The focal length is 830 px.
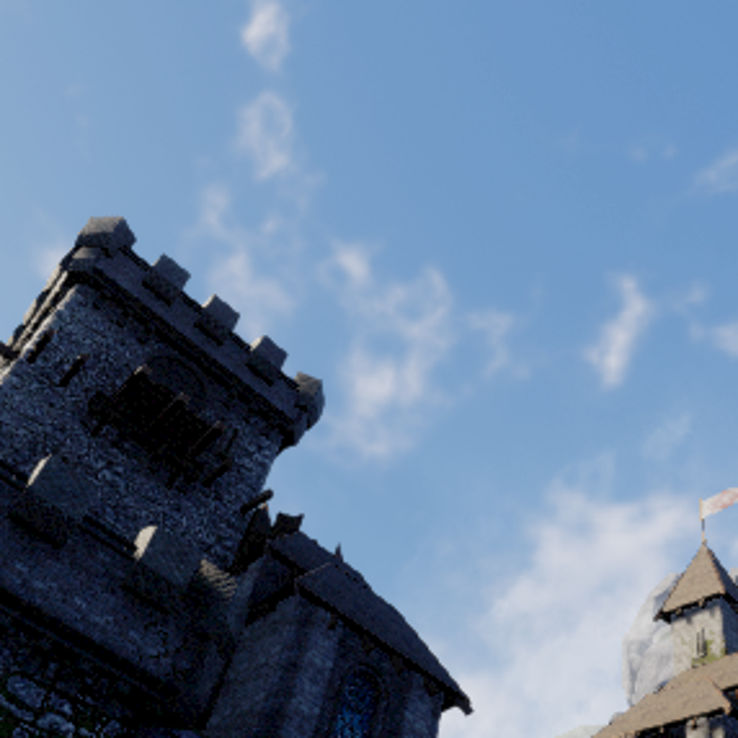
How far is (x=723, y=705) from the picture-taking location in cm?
3007

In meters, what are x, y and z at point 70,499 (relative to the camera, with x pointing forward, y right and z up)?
(18.97, -6.96, -3.15)

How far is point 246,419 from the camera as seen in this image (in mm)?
33408

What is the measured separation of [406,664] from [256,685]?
16.3 feet

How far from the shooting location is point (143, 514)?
91.3 ft

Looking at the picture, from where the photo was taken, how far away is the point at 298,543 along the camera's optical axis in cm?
2914

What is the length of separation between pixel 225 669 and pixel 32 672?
757 centimetres

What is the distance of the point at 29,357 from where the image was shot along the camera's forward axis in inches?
1105

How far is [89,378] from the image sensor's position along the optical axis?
29.6m

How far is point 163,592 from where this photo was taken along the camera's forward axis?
19.3m

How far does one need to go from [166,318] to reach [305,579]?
1393cm

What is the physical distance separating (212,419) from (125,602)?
549 inches

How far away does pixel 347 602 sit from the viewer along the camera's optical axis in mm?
24242

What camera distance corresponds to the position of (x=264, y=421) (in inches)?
1349

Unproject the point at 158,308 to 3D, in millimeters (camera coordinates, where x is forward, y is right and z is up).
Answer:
(33116, -8205, 2042)

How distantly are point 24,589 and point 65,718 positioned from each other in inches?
117

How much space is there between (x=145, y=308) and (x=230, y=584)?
1502 centimetres

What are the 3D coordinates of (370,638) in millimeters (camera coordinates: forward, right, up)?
(23200, 30, -8002)
